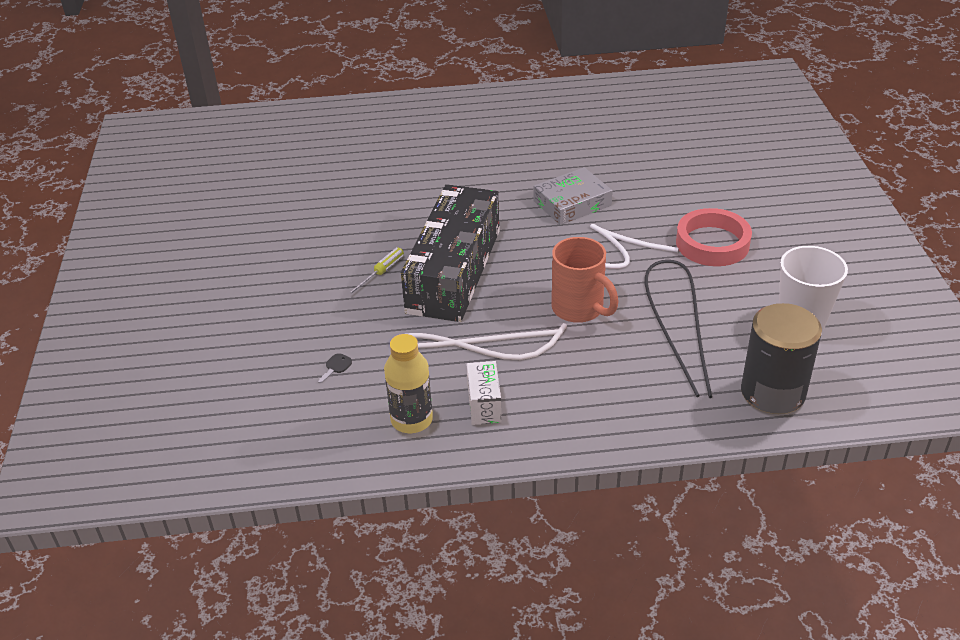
<question>Could you check which is nearer to the camera, pixel (53,176) or the cup at pixel (815,272)?</question>
<answer>Going with the cup at pixel (815,272).</answer>
<question>Tell me the distance between the camera and the key at pixel (336,365). Give it in meters.</question>
<answer>Maybe 1.31 m.</answer>
<question>Next: the box at pixel (572,195) or pixel (367,511), which is closer to the camera?</question>
<answer>Pixel (367,511) is closest.</answer>
<question>For this image, determine the depth of the bottle at pixel (408,386). Give it in meters.</question>
<answer>Roughly 1.18 m.</answer>
<question>Does pixel (450,155) sit beyond the 4 m mark from the camera?</question>
<answer>nope</answer>
